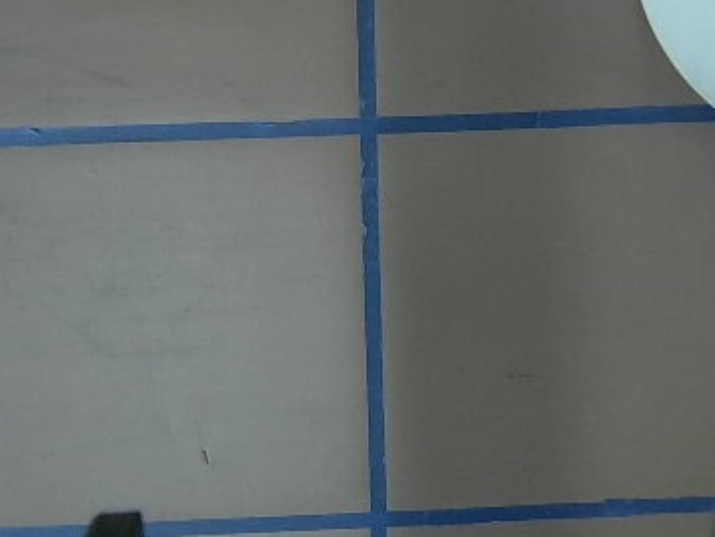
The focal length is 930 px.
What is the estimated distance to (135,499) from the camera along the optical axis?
0.562 metres

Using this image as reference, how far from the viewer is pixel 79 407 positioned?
0.550m

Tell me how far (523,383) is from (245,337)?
0.543 feet

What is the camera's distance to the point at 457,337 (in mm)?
547

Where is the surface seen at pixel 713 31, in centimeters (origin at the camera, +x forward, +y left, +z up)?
(42.9, -16.8, 11.2)

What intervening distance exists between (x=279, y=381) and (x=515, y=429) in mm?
143

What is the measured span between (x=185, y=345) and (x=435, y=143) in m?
0.186

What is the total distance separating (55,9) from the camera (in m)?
0.503

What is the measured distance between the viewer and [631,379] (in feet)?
1.820

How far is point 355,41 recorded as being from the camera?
51.0cm

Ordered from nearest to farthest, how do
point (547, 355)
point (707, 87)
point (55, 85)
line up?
point (707, 87) → point (55, 85) → point (547, 355)

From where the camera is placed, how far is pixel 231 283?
21.13 inches

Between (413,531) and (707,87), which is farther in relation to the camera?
(413,531)

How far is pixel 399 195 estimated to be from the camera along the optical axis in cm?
52.9

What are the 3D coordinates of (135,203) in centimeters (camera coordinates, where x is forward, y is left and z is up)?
(52.6, 12.7, 3.7)

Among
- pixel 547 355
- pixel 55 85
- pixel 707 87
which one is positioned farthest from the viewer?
pixel 547 355

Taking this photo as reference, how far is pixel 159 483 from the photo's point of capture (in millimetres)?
560

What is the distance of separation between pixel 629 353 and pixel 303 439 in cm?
19.9

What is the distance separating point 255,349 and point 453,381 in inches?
4.64

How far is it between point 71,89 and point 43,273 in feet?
0.351

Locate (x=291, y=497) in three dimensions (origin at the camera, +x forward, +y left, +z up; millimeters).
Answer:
(565, 39, -136)

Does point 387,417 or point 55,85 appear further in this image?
point 387,417
